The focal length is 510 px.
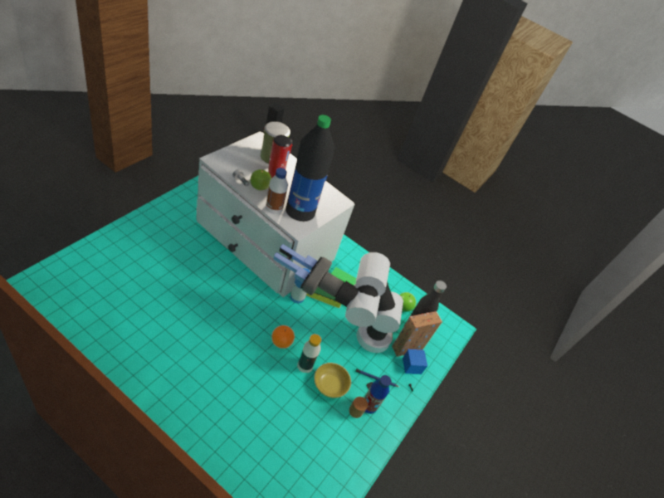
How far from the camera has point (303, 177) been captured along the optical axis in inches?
51.50

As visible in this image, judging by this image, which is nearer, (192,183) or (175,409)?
(175,409)

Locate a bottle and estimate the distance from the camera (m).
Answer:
(310,353), 1.332 m

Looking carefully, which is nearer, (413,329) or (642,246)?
(413,329)

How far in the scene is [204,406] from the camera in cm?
127.7

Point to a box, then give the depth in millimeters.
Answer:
(417, 333), 1425 millimeters

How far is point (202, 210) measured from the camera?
1604 millimetres

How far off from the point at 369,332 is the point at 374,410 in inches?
8.88

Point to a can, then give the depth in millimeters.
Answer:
(279,153), 1431 millimeters

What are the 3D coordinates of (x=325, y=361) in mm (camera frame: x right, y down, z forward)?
(-18, 317, 1442)

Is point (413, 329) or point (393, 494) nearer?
point (413, 329)

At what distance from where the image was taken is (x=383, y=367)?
1.47 m

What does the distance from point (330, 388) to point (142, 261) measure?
669 millimetres

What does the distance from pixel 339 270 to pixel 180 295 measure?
0.49m

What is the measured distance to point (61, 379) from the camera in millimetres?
1341

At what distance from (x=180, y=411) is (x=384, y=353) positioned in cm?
59.1

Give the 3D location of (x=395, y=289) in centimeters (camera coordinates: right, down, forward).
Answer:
(20.9, 13.3, 168.2)

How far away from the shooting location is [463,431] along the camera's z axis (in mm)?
2259

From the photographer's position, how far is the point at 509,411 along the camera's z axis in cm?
238.2

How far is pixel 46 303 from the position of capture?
136.2cm
